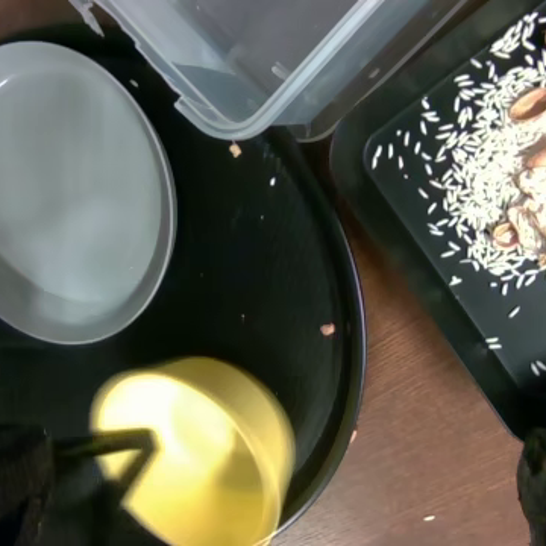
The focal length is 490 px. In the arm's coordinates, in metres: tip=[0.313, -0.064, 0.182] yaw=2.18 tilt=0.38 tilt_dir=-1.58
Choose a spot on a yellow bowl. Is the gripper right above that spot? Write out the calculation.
Yellow bowl: pixel (203, 499)
Going straight down, the gripper lands at: (389, 267)
Offset right in the picture ≈ -0.109 m
Offset up in the picture ≈ -0.158 m
Picture right, in the arm's axes = (cos(yaw), sin(yaw)) = (cos(2.18), sin(2.18)) = (-0.572, 0.820)
Picture up, in the arm's axes = (-sin(yaw), cos(yaw)) = (-0.820, -0.572)
Move = offset right · picture right + offset up · picture up = -0.109 · (-0.572, 0.820) + (-0.158) · (-0.820, -0.572) = (0.192, 0.001) m
Target = tip + move = (0.313, -0.064) + (0.192, 0.001) = (0.505, -0.063) m
Distance to move = √(0.192² + 0.001²) = 0.192 m
Lined up (within 0.02 m)? 0.192 ≥ 0.02, so no
